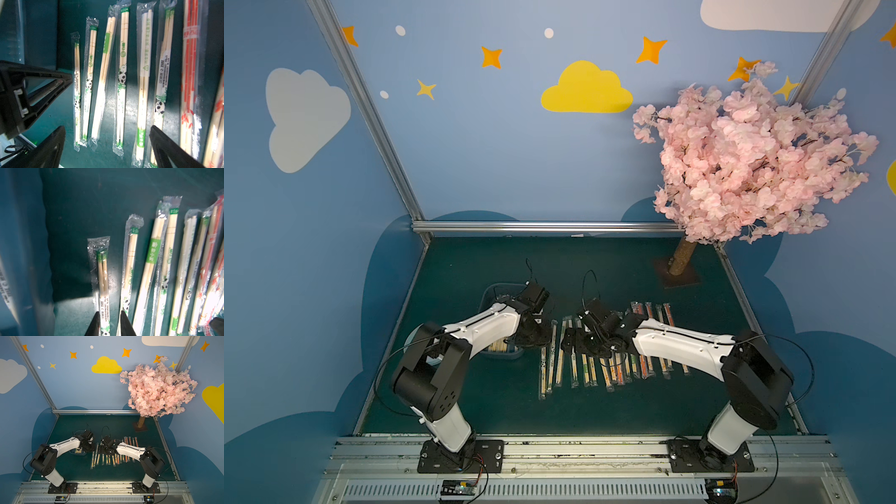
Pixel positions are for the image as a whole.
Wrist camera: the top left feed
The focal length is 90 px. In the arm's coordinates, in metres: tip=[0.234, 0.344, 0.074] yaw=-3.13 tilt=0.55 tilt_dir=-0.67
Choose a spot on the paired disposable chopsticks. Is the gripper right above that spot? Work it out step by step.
Paired disposable chopsticks: pixel (122, 72)
Where the gripper would land: (122, 110)
Gap right in the picture ≈ 0.000 m
Gap up in the picture ≈ 0.055 m
Picture right, in the arm's axes = (cos(yaw), sin(yaw)) = (cos(-3.13), sin(-3.13)) = (-1.000, -0.012)
Picture up, in the arm's axes = (-sin(yaw), cos(yaw)) = (0.012, -1.000)
Move = gap right * picture right + gap up * picture up = 0.000 * (-1.000, -0.012) + 0.055 * (0.012, -1.000) = (0.001, -0.055) m
Target = tip + move = (0.234, 0.344) + (0.001, -0.055) = (0.235, 0.289) m
Distance to move = sqrt(0.001^2 + (-0.055)^2) = 0.055 m
Lined up (within 0.02 m)? 0.055 >= 0.02, so no
